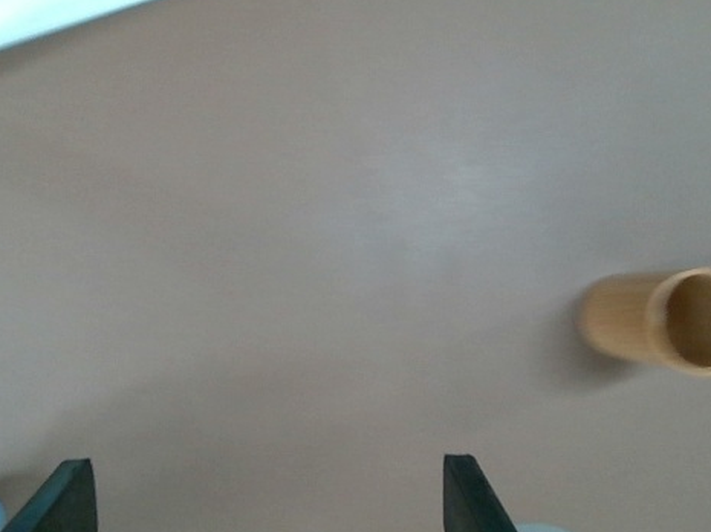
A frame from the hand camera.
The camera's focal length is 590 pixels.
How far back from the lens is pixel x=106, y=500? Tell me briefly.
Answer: 22.0 inches.
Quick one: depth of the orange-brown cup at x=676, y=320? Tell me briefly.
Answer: That's 21.4 inches.
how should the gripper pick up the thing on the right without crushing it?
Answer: gently, around its outer sides
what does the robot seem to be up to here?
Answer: probably reaching for a cup
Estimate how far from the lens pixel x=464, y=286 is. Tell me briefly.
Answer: 22.8 inches, roughly.
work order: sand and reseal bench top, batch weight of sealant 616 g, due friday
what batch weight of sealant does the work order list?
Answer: the work order lists 616 g of sealant.
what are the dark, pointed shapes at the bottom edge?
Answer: the gripper's fingers
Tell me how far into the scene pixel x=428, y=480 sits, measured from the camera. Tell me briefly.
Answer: 22.6 inches from the camera.
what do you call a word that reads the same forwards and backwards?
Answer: it's called a palindrome, like 'level'.
